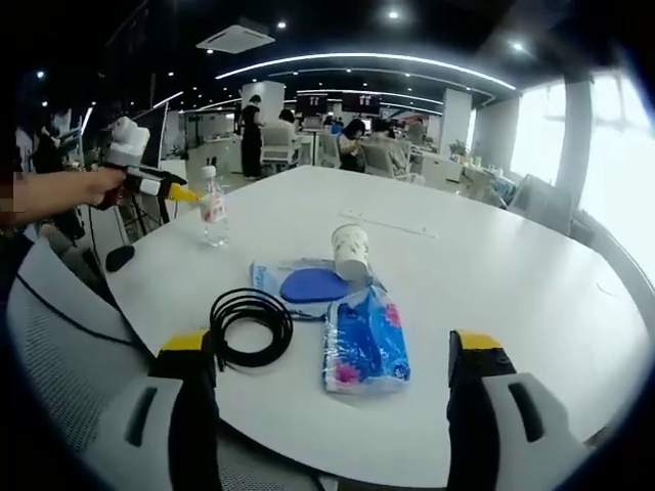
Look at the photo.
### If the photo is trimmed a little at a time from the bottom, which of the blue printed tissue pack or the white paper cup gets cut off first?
The blue printed tissue pack

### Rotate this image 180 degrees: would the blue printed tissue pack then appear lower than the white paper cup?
No

